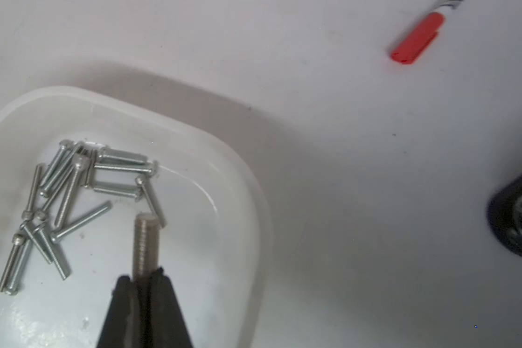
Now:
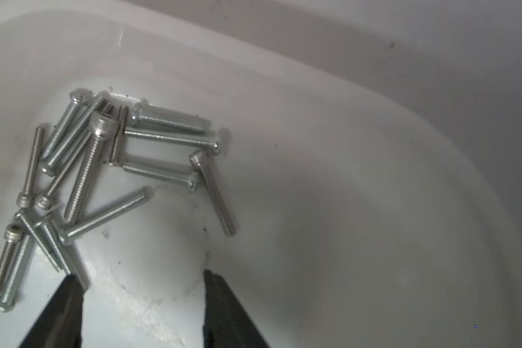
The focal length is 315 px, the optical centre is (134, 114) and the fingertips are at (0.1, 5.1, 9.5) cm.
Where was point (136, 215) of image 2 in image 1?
[101, 220]
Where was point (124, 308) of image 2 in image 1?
[94, 286]
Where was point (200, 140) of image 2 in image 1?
[141, 168]
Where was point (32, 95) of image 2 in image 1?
[34, 145]
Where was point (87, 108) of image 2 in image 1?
[70, 152]
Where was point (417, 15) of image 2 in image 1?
[262, 92]
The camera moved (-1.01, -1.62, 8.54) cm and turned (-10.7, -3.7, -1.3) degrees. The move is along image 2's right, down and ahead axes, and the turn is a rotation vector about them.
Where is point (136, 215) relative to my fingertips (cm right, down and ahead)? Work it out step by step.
Same point in image 1: (101, 220)
Lens distortion: small
Corrected for the turn = (101, 220) rotated by (10.7, 3.7, 1.3) degrees = (121, 157)
Shift in y = 157 - 215 = -58 px
Pixels from centre = 157 - 114 = 43 px
Depth = (focal length * move down - pixels from centre * move ahead) / shift = (315 * (-1.62) - 43 * 8.54) / (-58) = (-510.3 - 367.22) / (-58) = -877.52 / (-58) = 15.1 cm
Right of the camera: about 0.1 cm
Down from the camera: about 4.5 cm
From the fingertips = (right, down, depth) - fingertips = (0.1, 4.5, 15.1) - (0.1, 5.1, 9.5) = (0.0, -0.6, 5.6) cm
If I closed now, would that point be between the fingertips? no
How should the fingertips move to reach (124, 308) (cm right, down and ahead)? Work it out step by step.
Same point in image 1: (94, 286)
Lens distortion: small
Corrected for the turn = (94, 286) rotated by (10.7, 3.7, 1.3) degrees = (114, 215)
Shift in y = 215 - 308 = -93 px
Pixels from centre = 215 - 114 = 101 px
Depth = (focal length * move down - pixels from centre * move ahead) / shift = (315 * (-1.62) - 101 * 8.54) / (-93) = (-510.3 - 862.54) / (-93) = -1372.84 / (-93) = 14.8 cm
Right of the camera: about -0.4 cm
Down from the camera: about 8.5 cm
From the fingertips = (right, down, depth) - fingertips = (-0.4, 8.5, 14.8) - (0.1, 5.1, 9.5) = (-0.5, 3.4, 5.3) cm
If I closed now, would that point be between the fingertips? no
